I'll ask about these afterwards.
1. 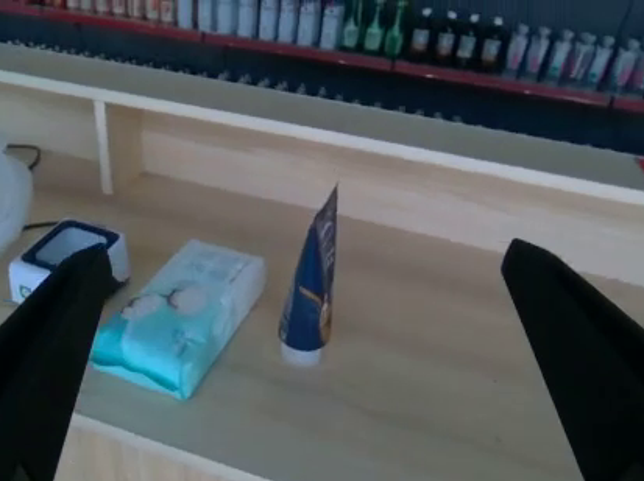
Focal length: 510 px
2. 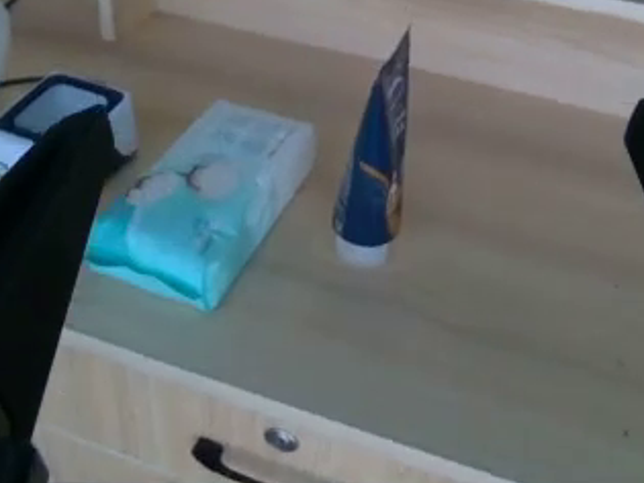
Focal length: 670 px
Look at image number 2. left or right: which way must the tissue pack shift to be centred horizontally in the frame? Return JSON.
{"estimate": "right"}
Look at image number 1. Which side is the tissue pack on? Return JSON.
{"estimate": "left"}
